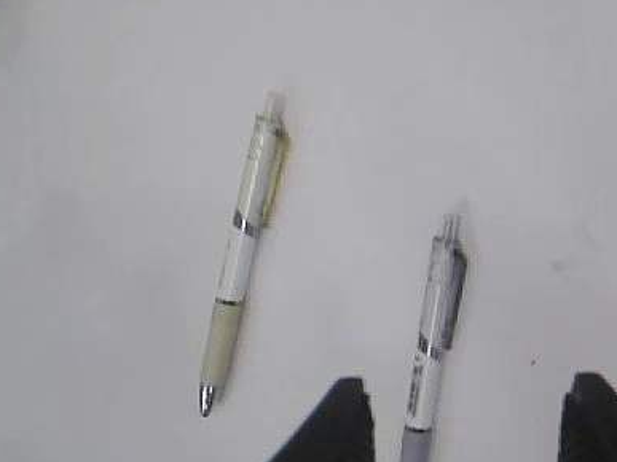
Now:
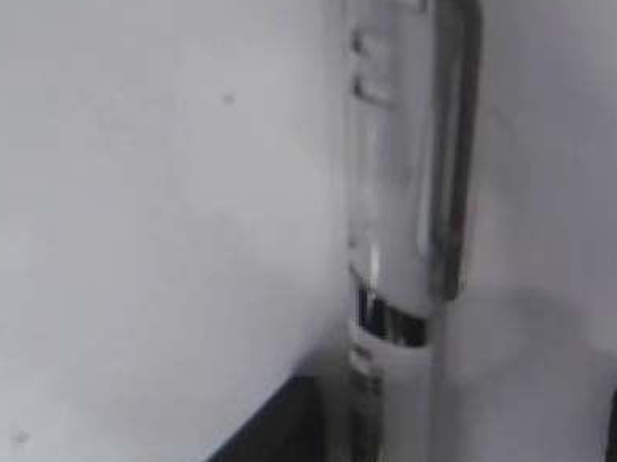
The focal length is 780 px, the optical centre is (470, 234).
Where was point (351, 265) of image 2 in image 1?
[419, 328]
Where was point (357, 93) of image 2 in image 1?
[430, 279]
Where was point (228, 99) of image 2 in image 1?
[395, 279]
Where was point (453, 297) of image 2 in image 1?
[448, 349]
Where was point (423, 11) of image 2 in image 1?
[450, 262]
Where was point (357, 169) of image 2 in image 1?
[426, 301]
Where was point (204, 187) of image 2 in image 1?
[382, 304]
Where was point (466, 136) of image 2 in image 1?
[459, 297]
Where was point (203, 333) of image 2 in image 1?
[370, 354]
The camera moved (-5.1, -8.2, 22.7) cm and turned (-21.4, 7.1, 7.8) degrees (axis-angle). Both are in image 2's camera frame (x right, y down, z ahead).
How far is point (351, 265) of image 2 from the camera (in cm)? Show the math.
Match in image 1: (419, 328)
Lens distortion: small
Corrected for the turn = (419, 328) rotated by (21.4, -7.1, -7.8) degrees = (311, 45)
Parallax in y = 45 − 265 = -220 px
Pixels from centre = 45 − 234 = -189 px
Depth = (focal length × move down − pixels from centre × move ahead) ÷ parallax = (780 × (-8.2) − (-189) × 22.7) ÷ (-220) = (-6396 − (-4290.3)) ÷ (-220) = -2105.7 ÷ (-220) = 9.6 cm
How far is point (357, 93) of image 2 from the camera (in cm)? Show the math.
Match in image 1: (430, 279)
Lens distortion: small
Corrected for the turn = (430, 279) rotated by (21.4, -7.1, -7.8) degrees = (313, -9)
Parallax in y = -9 − 93 = -102 px
Pixels from centre = -9 − 234 = -243 px
Depth = (focal length × move down − pixels from centre × move ahead) ÷ parallax = (780 × (-8.2) − (-243) × 22.7) ÷ (-102) = (-6396 − (-5516.1)) ÷ (-102) = -879.9 ÷ (-102) = 8.6 cm
